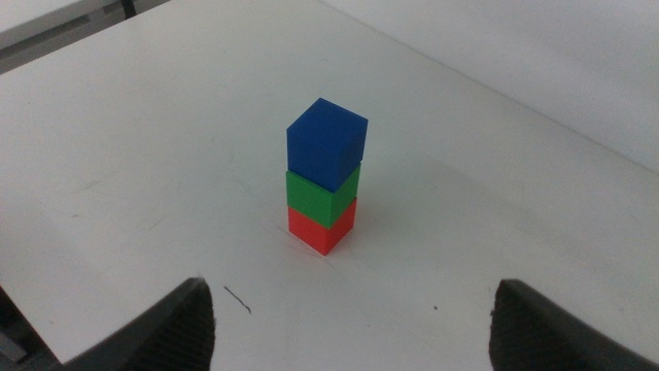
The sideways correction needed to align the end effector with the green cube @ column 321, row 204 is 1.3 centimetres to the left.
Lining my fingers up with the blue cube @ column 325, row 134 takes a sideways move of 0.9 centimetres to the left.
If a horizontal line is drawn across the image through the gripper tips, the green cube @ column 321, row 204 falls above it.
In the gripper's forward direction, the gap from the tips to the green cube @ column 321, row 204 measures 28.9 centimetres.
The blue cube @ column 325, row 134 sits 38.0 centimetres from the camera.
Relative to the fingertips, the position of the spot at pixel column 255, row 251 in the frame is higher.
